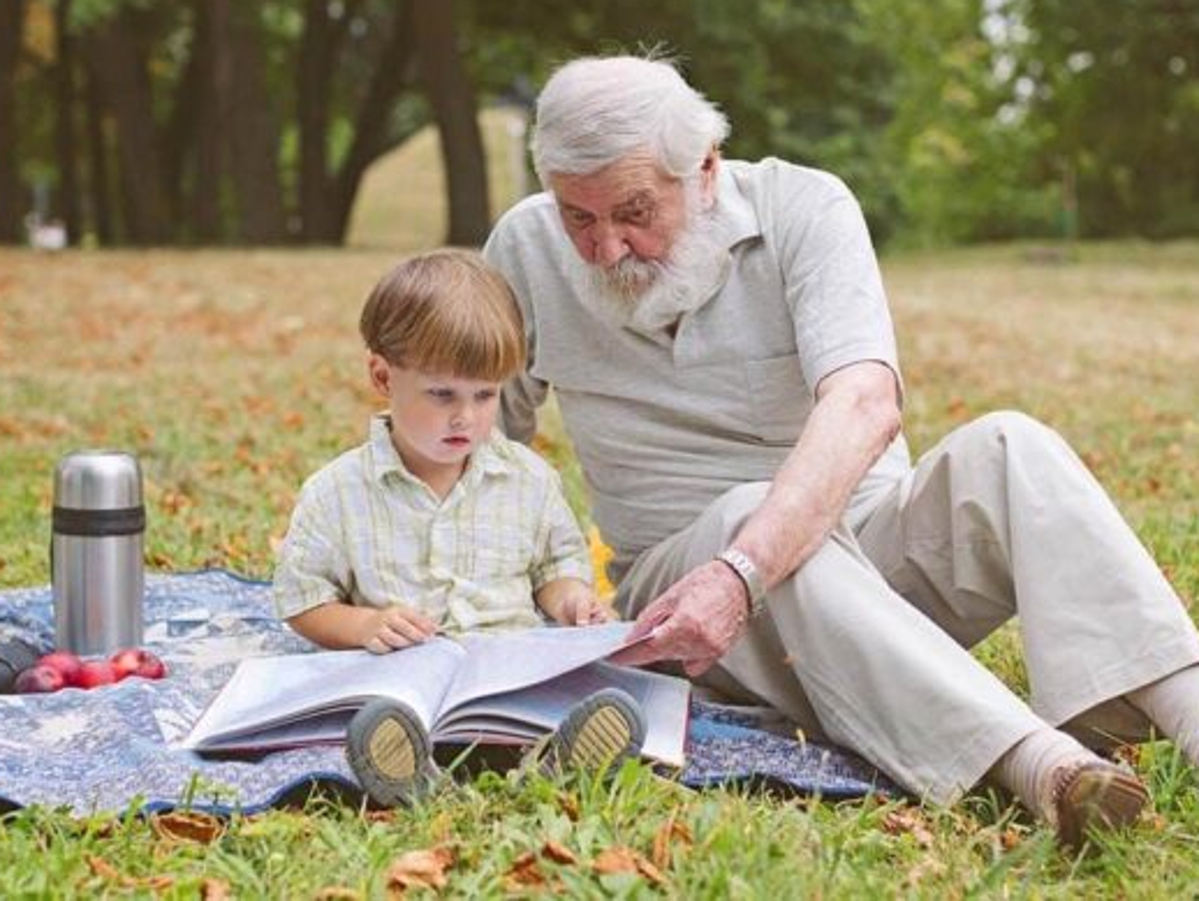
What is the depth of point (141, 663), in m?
4.090
